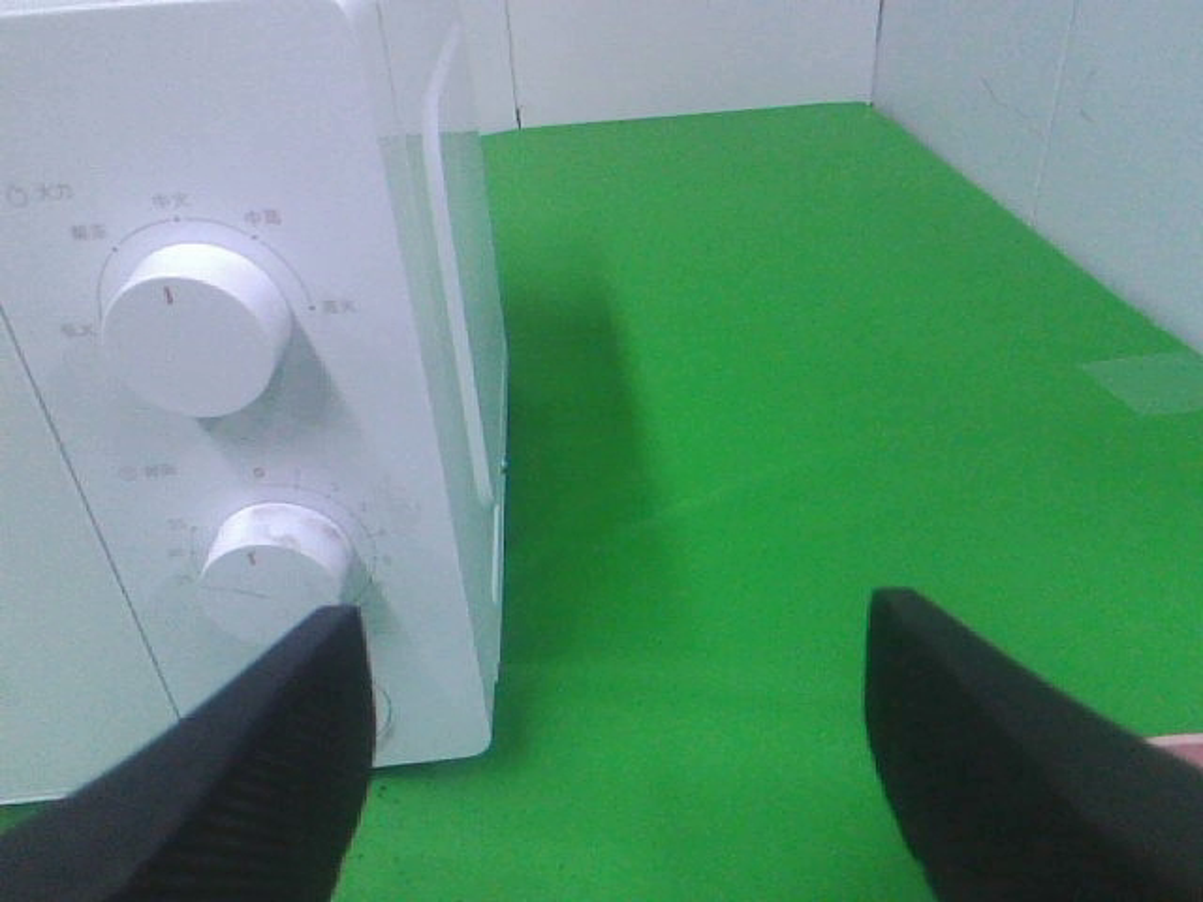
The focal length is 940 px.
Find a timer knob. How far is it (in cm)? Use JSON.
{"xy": [198, 324], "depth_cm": 20.6}
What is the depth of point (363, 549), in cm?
26.4
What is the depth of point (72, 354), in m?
0.223
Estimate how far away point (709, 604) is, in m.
0.382
